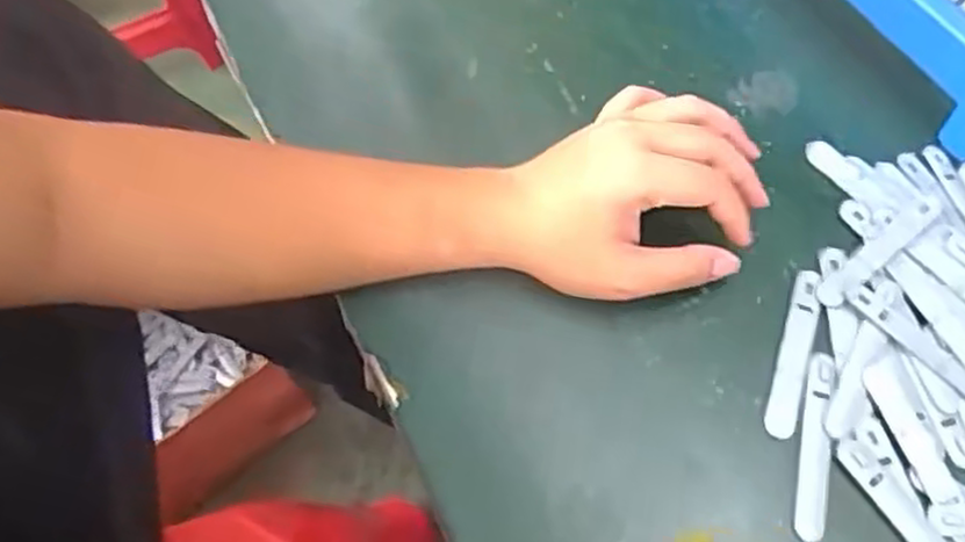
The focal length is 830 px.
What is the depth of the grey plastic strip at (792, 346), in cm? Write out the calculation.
Edge pixels: (812, 271), (776, 439)
True size ~ 9.4 cm
Apparent size = sqrt((812 - 776)**2 + (439 - 271)**2) = 172 px
Depth = focal length * true size / apparent size = 830 * 9.4 / 172 = 45.4 cm
